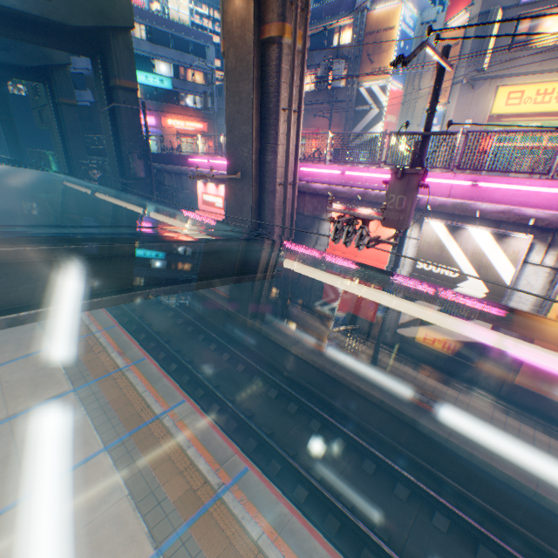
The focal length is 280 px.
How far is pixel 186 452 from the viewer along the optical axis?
739 cm

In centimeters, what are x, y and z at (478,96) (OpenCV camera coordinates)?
(1137, -1043, 1593)

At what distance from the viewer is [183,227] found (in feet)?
11.2

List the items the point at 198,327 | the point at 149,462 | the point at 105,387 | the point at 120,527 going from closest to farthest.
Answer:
the point at 120,527
the point at 149,462
the point at 105,387
the point at 198,327

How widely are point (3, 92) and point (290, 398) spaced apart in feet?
233

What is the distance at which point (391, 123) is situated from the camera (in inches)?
911

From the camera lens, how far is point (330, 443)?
9172 mm

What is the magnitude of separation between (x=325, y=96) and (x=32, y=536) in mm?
30133

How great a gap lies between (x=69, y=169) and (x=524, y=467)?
38398 mm

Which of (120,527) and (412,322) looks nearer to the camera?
(120,527)

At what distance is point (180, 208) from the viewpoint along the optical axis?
3.81 meters

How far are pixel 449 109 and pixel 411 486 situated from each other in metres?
20.0

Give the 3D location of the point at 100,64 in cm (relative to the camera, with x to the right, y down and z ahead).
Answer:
(-1097, -1323, 1717)

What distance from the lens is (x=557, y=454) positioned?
7855mm

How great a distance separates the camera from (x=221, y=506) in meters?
6.29

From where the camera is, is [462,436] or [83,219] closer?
[462,436]

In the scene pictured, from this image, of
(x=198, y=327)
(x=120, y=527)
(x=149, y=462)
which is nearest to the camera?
(x=120, y=527)

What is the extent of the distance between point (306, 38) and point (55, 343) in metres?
14.6

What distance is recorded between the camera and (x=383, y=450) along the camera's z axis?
895 cm

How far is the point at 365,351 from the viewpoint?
11672mm

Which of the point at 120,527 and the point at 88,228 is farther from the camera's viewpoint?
the point at 88,228

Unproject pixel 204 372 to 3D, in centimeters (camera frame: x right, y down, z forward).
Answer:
(-315, 396, 1180)

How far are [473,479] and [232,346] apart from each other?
989 centimetres
